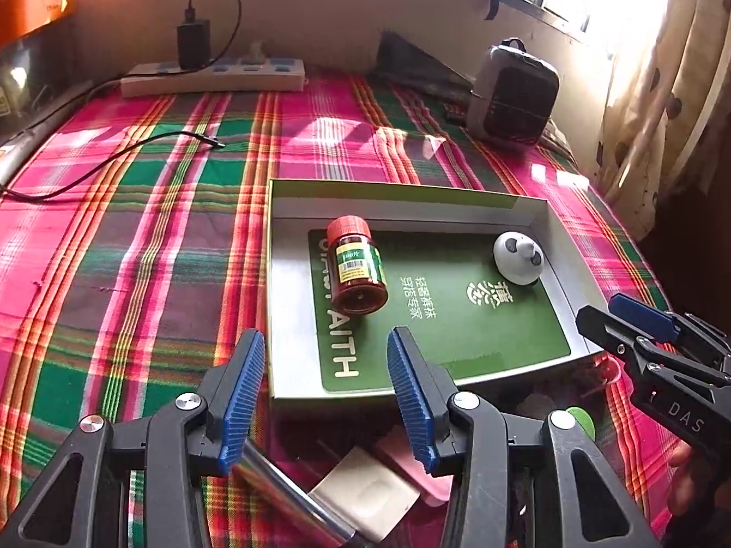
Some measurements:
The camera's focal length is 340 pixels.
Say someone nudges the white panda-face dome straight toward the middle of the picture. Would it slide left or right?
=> Left.
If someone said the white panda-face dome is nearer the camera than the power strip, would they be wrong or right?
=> Right.
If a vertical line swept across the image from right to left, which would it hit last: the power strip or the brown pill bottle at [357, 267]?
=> The power strip.
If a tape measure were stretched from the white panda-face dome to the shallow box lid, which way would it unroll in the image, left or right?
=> Left.
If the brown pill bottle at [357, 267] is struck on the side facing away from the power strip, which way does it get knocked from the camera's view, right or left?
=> Left.
